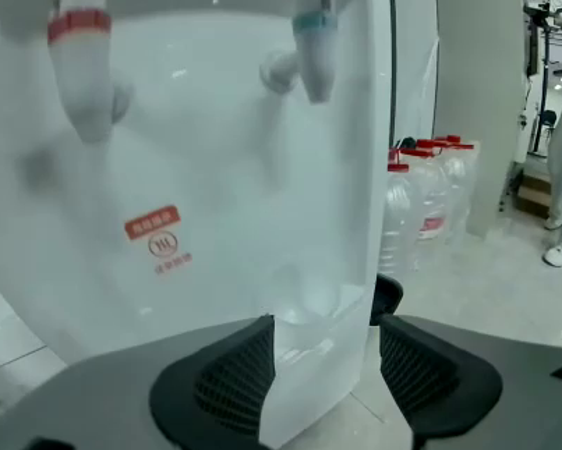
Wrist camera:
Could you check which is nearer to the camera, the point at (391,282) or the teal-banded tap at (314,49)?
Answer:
teal-banded tap at (314,49)
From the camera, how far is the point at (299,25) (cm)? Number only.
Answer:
8.3
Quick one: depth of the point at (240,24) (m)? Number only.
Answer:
0.103
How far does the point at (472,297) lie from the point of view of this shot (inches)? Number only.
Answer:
22.0
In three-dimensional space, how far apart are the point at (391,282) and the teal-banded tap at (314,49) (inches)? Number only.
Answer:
21.6
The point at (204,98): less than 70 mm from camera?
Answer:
no
